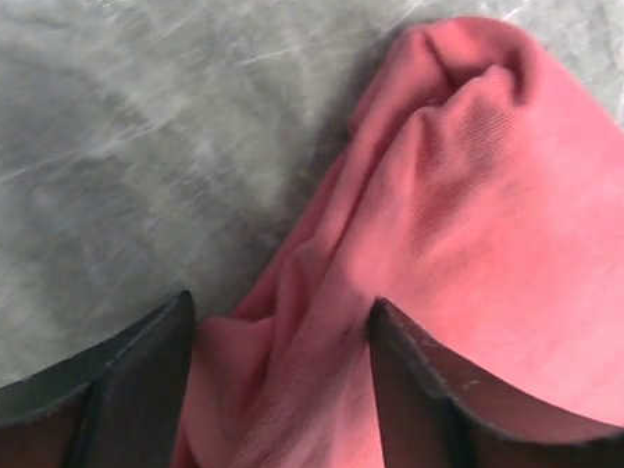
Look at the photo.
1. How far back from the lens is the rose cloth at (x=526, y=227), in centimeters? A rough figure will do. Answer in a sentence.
The rose cloth at (x=526, y=227) sits 17 cm from the camera.
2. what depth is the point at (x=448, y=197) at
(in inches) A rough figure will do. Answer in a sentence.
Seen from the camera, the point at (x=448, y=197) lies at a depth of 6 in.
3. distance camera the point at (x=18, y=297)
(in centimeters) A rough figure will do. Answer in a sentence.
The estimated depth of the point at (x=18, y=297) from the camera is 13 cm.
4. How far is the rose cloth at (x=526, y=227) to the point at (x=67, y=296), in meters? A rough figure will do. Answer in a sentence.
Measured point to point, the rose cloth at (x=526, y=227) and the point at (x=67, y=296) are 0.13 m apart.
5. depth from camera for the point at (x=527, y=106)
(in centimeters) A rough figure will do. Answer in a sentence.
Measured from the camera, the point at (x=527, y=106) is 15 cm away.
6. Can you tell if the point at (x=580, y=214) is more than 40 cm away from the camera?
No.
